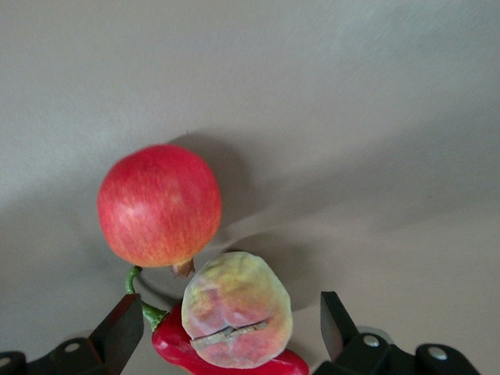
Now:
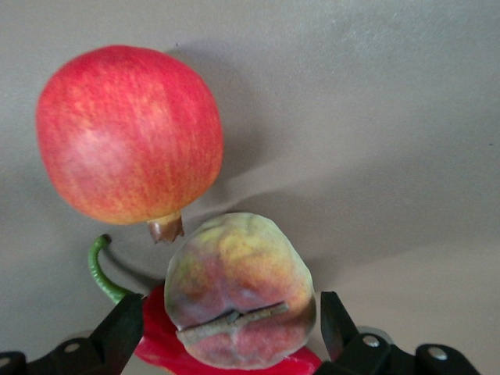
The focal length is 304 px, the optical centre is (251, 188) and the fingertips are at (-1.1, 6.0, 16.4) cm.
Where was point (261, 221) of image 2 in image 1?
[250, 260]
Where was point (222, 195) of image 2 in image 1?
[224, 237]
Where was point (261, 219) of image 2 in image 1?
[250, 259]
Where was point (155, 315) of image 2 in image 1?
[175, 328]
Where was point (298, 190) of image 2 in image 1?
[282, 231]
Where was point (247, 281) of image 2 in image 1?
[237, 307]
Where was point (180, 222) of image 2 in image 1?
[191, 262]
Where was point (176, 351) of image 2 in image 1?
[191, 354]
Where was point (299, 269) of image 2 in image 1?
[277, 296]
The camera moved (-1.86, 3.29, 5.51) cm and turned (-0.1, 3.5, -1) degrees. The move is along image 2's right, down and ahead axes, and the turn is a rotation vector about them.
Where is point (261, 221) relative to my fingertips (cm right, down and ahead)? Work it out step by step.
Same point in image 1: (250, 260)
Lens distortion: small
With the camera's turn undone = (250, 260) rotated by (0.1, -3.5, 1) degrees = (230, 259)
Shift in y = 259 - 221 = 38 px
Pixels from centre = 259 - 188 = 71 px
Depth = (focal length * move down - pixels from centre * move ahead) / shift = (304 * 3.29 - 71 * 5.51) / 38 = (1000.16 - 391.21) / 38 = 608.95 / 38 = 16.0 cm
Right of the camera = (x - centre x) * depth / focal length = (261 - 251) * 16.0 / 304 = 0.5 cm
Down from the camera = (y - centre y) * depth / focal length = (221 - 188) * 16.0 / 304 = 1.7 cm
From the fingertips = (right, down, depth) - fingertips = (0.5, 1.7, 16.0) - (-1.1, 6.0, 16.4) = (1.6, -4.3, -0.4) cm
Would closing now pinch that exact spot? no
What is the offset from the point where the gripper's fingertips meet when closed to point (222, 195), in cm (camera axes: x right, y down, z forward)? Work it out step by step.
Same point in image 1: (224, 237)
Lens distortion: small
With the camera's turn undone = (224, 237) rotated by (0.1, -3.5, 1) degrees = (204, 236)
Shift in y = 236 - 195 = 41 px
Pixels from centre = 236 - 188 = 48 px
Depth = (focal length * move down - pixels from centre * move ahead) / shift = (304 * 3.29 - 48 * 5.51) / 41 = (1000.16 - 264.48) / 41 = 735.68 / 41 = 17.9 cm
Right of the camera = (x - centre x) * depth / focal length = (222 - 251) * 17.9 / 304 = -1.7 cm
Down from the camera = (y - centre y) * depth / focal length = (195 - 188) * 17.9 / 304 = 0.4 cm
From the fingertips = (right, down, depth) - fingertips = (-1.7, 0.4, 17.9) - (-1.1, 6.0, 16.4) = (-0.6, -5.6, 1.5) cm
Would closing now pinch that exact spot? no
